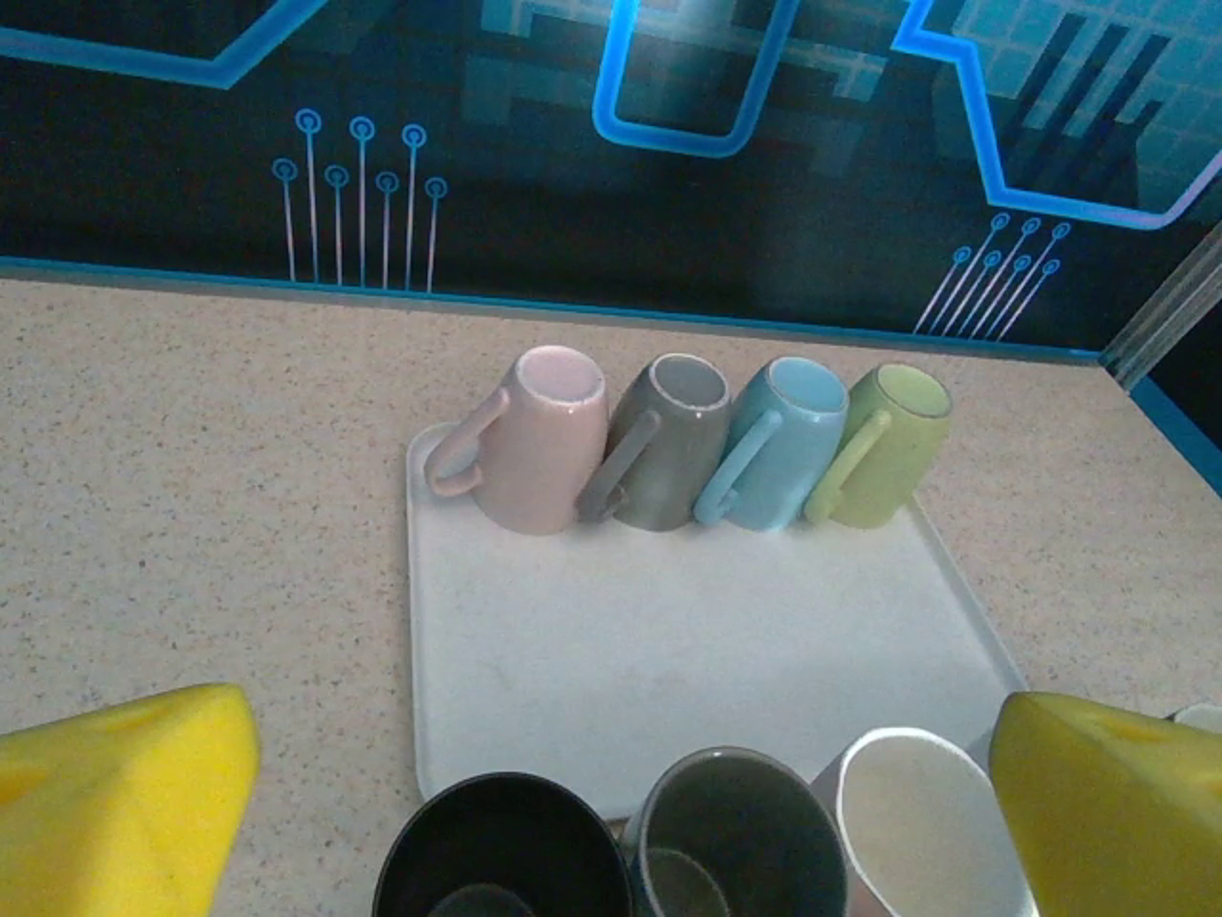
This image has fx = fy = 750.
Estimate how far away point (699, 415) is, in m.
0.441
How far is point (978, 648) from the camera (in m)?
0.497
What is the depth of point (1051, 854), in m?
0.082
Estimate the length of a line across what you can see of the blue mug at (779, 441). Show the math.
Real size ≈ 11.9 cm
Endpoints: (747, 525), (810, 362)
Size in the image = √((810 - 747)² + (525 - 362)²) = 175 px
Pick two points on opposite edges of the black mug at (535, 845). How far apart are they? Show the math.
Real size ≈ 7.8 cm
Endpoints: (394, 845), (615, 845)
Size in the image = 615 - 394 = 221 px
